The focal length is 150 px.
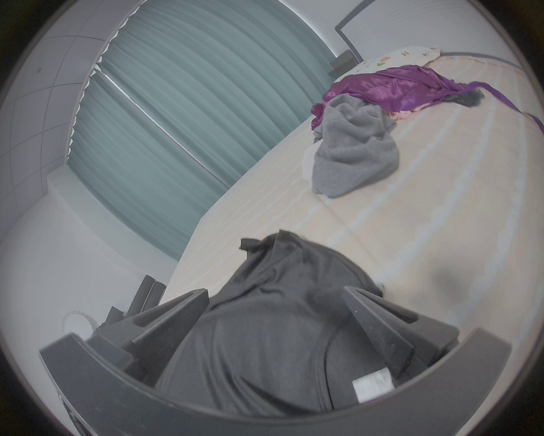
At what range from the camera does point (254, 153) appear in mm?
1394

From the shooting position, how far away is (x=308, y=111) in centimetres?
120.7

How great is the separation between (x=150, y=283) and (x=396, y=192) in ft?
8.410

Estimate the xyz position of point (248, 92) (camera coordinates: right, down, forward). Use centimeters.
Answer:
(-21.3, -112.6, 106.7)

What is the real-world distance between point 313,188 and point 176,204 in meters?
1.855

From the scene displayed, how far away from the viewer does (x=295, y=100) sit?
1139 millimetres

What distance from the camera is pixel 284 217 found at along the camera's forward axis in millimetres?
317

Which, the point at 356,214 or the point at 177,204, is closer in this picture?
the point at 356,214

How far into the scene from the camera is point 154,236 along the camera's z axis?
1850 mm

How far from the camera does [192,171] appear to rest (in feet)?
4.681

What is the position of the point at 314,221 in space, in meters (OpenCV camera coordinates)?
(0.071, 0.005, 0.244)

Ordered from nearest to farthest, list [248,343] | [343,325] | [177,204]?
[343,325] < [248,343] < [177,204]

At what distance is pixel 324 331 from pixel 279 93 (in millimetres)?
1583

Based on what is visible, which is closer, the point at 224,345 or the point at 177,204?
the point at 224,345

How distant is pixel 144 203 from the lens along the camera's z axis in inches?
61.23

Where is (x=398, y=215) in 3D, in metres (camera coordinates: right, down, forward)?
(0.151, -0.003, 0.142)

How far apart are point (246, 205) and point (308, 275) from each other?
1.384ft

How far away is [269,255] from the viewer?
253 mm

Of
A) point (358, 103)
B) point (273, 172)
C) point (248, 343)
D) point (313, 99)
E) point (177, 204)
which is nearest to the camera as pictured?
point (248, 343)

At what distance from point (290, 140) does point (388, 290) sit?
844 mm

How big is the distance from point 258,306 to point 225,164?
1.473 m

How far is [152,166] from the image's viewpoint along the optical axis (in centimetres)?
132.7

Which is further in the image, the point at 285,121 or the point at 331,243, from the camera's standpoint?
the point at 285,121
